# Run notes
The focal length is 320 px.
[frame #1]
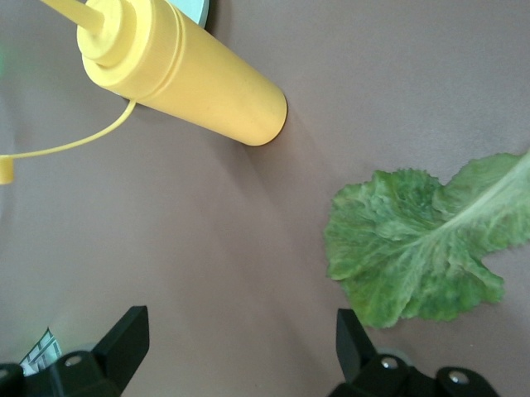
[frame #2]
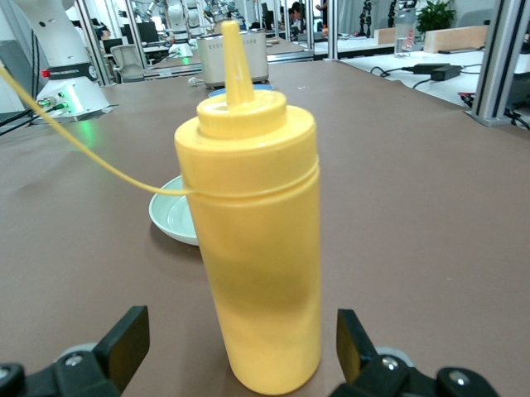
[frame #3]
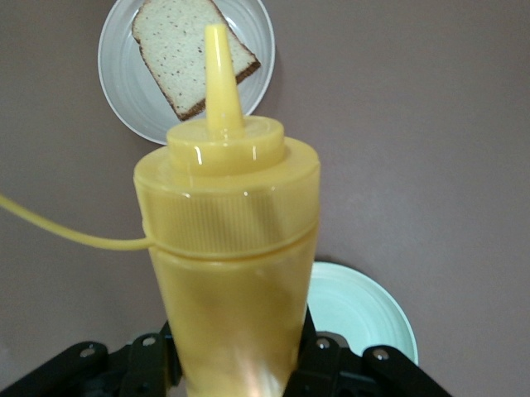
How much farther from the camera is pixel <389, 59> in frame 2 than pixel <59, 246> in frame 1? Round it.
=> 94 cm
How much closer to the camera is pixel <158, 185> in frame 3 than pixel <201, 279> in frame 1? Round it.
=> 26 cm
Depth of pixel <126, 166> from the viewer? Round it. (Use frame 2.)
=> 58 cm
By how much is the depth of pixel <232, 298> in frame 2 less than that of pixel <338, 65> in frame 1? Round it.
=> 13 cm
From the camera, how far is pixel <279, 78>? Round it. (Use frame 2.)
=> 128 cm
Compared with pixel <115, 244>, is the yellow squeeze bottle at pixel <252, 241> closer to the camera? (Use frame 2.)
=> yes
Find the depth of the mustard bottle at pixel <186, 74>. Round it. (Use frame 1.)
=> 20 cm
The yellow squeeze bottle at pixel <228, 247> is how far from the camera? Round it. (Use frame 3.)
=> 9 cm
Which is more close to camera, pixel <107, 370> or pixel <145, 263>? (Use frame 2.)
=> pixel <107, 370>
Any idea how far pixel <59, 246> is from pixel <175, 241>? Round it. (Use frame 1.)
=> 25 cm
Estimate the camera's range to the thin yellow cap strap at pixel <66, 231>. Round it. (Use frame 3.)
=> 39 cm
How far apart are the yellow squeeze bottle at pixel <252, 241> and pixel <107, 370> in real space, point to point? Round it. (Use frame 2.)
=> 7 cm
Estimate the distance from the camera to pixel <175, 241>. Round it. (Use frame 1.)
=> 37 cm
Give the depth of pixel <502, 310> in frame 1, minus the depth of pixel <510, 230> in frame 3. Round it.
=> -12 cm
